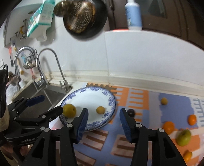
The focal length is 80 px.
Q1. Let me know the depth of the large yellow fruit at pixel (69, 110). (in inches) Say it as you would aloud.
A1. Nine inches.

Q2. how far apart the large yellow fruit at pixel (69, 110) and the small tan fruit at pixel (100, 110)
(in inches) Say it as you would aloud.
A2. Four inches.

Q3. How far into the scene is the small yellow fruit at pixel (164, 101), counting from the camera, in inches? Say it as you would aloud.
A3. Nine inches.

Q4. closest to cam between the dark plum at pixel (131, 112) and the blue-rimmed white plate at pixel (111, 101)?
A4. The dark plum.

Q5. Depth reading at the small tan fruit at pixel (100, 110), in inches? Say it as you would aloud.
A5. Ten inches.

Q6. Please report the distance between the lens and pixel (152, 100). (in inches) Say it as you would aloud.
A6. Ten inches.

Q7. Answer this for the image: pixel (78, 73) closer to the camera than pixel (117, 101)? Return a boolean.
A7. False

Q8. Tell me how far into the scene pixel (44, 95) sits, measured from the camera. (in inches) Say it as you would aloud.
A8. Seventeen inches.

